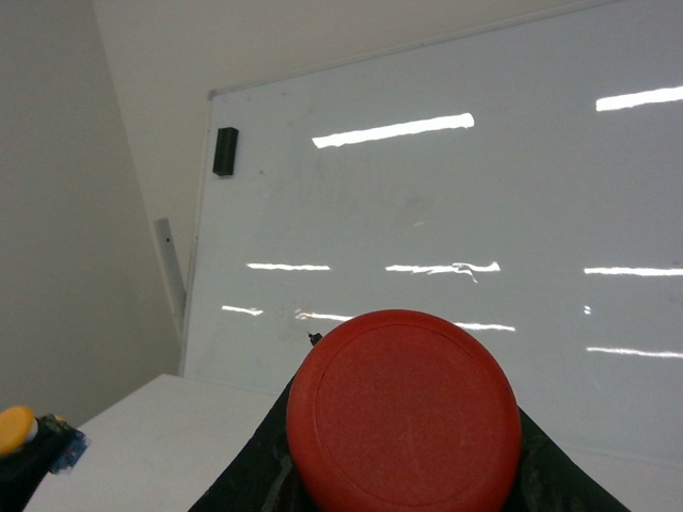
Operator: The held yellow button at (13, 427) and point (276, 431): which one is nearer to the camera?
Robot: Point (276, 431)
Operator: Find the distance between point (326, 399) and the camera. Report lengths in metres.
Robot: 0.068 metres
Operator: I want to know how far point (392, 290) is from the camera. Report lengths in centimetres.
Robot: 87.5 centimetres
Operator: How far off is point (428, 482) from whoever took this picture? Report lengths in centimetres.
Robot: 6.1 centimetres
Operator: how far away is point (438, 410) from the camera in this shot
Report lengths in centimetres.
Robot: 6.7 centimetres
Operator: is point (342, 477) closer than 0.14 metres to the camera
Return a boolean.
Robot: True
